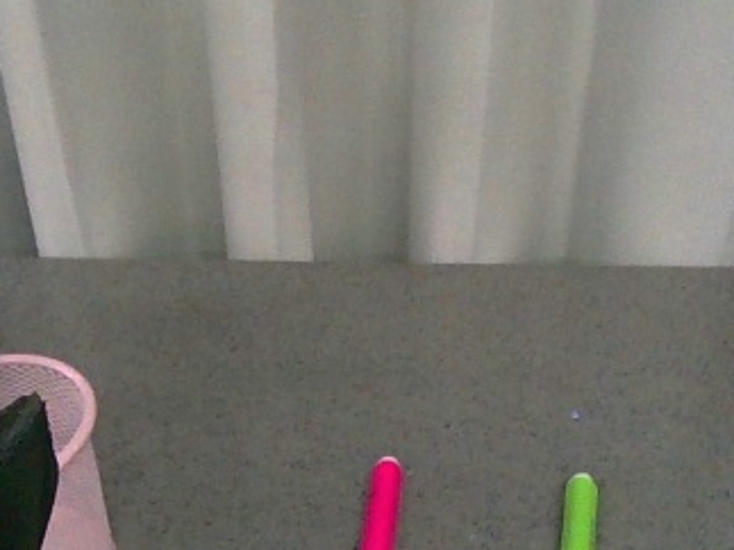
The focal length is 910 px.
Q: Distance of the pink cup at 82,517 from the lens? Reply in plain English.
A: Roughly 366 millimetres from the viewpoint.
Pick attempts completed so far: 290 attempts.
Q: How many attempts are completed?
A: So far, 290 attempts have been completed.
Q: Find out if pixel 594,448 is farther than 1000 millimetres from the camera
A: no
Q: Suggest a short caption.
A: Pink and green sticks near a mesh holder
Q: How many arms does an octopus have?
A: Eight arms
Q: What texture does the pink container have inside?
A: A fine mesh
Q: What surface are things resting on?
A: They are on a flat, grey speckled surface in front of a pale curtain.
